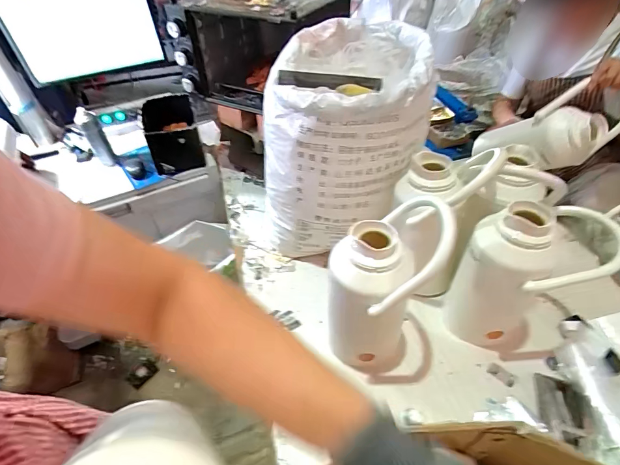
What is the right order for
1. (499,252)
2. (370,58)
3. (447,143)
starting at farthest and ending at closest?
(447,143), (370,58), (499,252)

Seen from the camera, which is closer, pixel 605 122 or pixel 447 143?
pixel 605 122

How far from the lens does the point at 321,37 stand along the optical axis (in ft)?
2.91

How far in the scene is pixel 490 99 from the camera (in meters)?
1.69

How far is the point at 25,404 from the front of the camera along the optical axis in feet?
1.52

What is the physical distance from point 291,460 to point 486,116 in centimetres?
166.6

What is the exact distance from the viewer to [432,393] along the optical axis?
0.82 metres

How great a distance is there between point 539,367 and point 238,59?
125.5 cm

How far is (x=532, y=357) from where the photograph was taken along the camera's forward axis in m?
0.83

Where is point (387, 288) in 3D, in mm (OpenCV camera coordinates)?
(134, 97, 633)

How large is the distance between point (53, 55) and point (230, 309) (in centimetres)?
146.0

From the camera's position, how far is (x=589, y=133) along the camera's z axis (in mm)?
948

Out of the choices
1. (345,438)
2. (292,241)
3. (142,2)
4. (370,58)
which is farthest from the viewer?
(142,2)

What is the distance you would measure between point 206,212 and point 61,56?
0.73m

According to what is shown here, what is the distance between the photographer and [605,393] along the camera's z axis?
73.3cm

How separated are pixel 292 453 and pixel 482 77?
1831mm

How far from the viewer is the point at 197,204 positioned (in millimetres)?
1421

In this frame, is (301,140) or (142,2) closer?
(301,140)

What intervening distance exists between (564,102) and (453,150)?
48.0 centimetres

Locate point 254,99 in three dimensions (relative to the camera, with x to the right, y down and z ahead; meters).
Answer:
(-0.180, -0.435, 1.202)

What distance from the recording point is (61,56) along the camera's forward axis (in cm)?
130.0

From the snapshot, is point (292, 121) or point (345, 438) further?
point (292, 121)

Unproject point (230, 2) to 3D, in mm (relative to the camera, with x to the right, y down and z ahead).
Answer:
(-235, -683, 1092)
